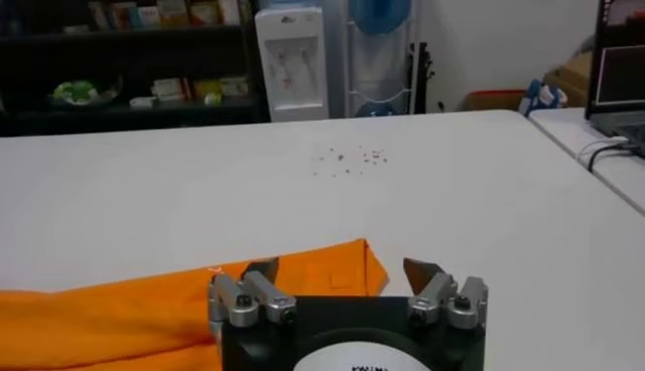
Which is closer to where the photo was taken from, the spot at (343, 94) or the spot at (449, 227)?
The spot at (449, 227).
0.78m: is the spot at (517, 41) farther than that from the camera?
Yes.
Does the spot at (447, 38) or the spot at (129, 139) sit farther from the camera?
The spot at (447, 38).
depth of the spot at (563, 119)
About 0.57m.
